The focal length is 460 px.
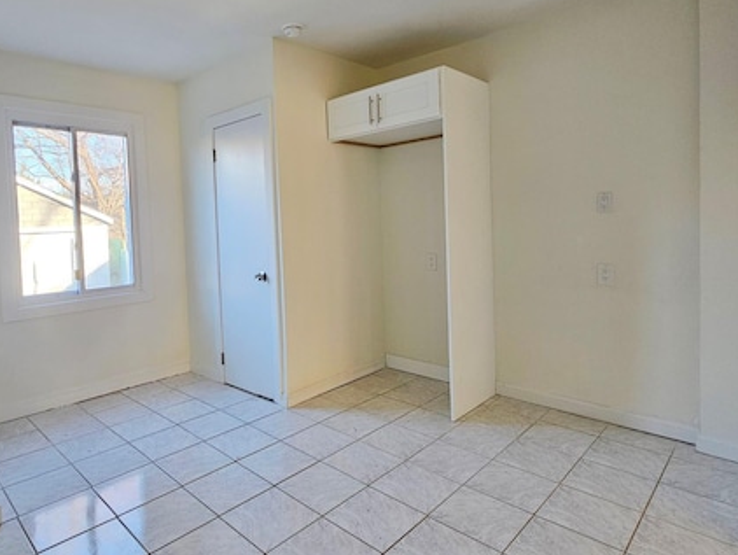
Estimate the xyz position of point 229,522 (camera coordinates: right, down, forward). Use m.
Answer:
(-0.61, 1.04, 1.95)

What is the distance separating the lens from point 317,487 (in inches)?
88.2

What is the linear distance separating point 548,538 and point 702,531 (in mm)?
599

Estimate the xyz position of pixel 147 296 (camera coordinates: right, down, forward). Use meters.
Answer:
(-1.83, 0.15, 3.52)

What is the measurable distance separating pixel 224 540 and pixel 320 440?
0.92m

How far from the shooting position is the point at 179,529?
6.18ft

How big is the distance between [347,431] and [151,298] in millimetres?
1950

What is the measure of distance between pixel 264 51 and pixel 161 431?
100 inches

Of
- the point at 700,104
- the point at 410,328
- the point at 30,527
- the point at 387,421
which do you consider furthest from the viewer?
the point at 410,328

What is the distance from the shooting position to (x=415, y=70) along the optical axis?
348 centimetres

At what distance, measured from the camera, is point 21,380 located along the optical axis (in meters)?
2.85

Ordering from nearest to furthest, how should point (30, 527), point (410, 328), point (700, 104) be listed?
point (30, 527) → point (700, 104) → point (410, 328)

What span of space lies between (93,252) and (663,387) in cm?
377

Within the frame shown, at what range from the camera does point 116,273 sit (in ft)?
11.0

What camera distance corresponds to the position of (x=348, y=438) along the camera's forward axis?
2736 mm

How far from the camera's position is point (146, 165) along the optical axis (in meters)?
3.40

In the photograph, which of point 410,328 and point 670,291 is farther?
point 410,328

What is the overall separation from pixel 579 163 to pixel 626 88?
451 mm

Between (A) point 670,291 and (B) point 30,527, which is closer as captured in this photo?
(B) point 30,527

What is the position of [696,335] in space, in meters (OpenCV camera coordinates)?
(1.66, 0.28, 2.72)

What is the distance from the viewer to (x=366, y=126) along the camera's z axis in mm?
3098

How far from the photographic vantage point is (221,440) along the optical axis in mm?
2648

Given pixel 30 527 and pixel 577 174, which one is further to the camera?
pixel 577 174
